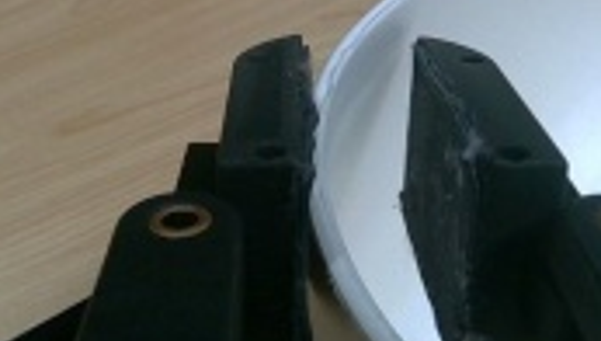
far object pixel <425, 238> vs pixel <349, 133> - pixel <349, 133>
pixel <491, 81> depth (from camera) - 0.092m
depth of pixel <258, 67> - 0.101m
depth gap pixel <64, 123> vs pixel <349, 113> - 0.150m
distance from pixel <349, 113> to pixel <64, 123> - 0.176m
depth to pixel <366, 64> - 0.118m
point-to-point distance pixel <349, 133>–pixel <491, 81> - 0.033m
